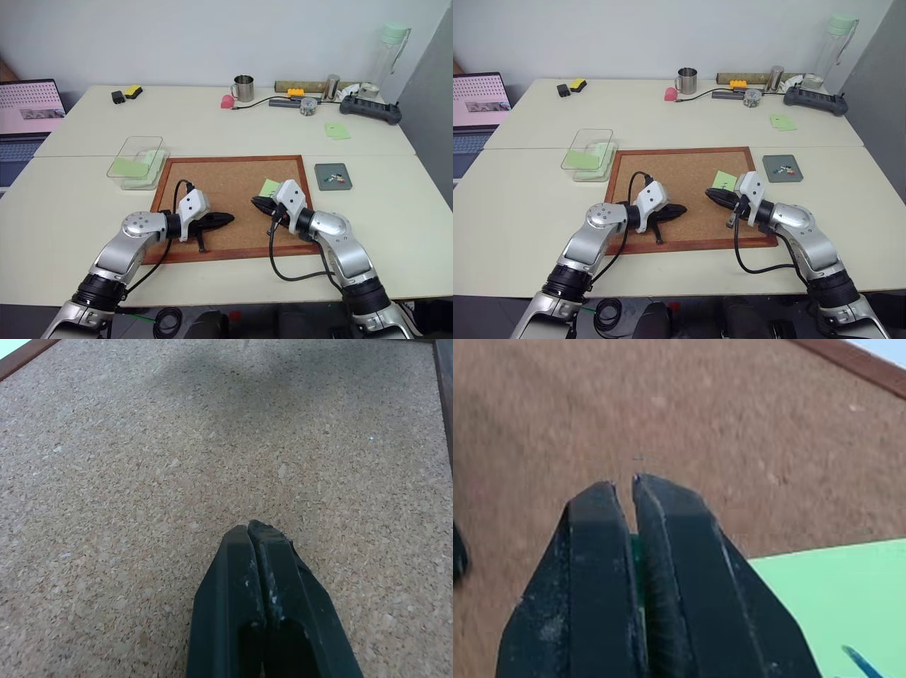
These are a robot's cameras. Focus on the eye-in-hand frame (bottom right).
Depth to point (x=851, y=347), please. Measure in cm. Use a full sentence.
From where the picture was taken, point (x=851, y=347) is about 27.3 centimetres away.
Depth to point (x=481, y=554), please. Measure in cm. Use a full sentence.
From where the picture was taken, point (x=481, y=554) is about 16.4 centimetres away.
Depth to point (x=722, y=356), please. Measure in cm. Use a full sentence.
From where the picture was taken, point (x=722, y=356) is about 25.8 centimetres away.
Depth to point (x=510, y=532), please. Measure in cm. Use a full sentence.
From where the picture was taken, point (x=510, y=532) is about 17.1 centimetres away.
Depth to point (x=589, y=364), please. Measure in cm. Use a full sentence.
From where the picture was taken, point (x=589, y=364) is about 24.2 centimetres away.
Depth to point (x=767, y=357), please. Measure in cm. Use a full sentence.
From where the picture was taken, point (x=767, y=357) is about 26.2 centimetres away.
